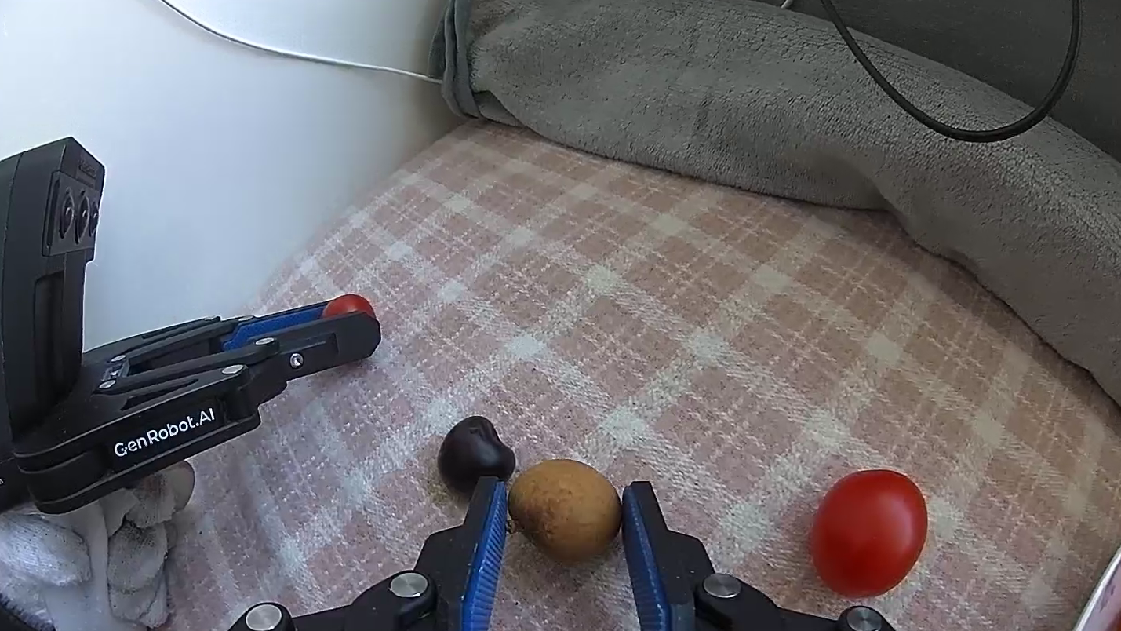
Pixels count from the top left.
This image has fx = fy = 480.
### the brown longan at [565, 508], width
Reply in plain English.
About 31 mm, judging by the image.

### Can you tell me whether the brown longan at [565, 508] or the folded grey blanket at [751, 88] is closer to the camera? Reply in plain English.
It looks like the brown longan is nearer.

### How far away does the dark chestnut at [475, 451] sit from the point where this was shot? Reply in plain English.
The dark chestnut at [475, 451] sits about 141 mm away.

### Any idea how far the brown longan at [565, 508] is from the dark chestnut at [475, 451]? Reply in plain English.
Somewhere around 37 mm.

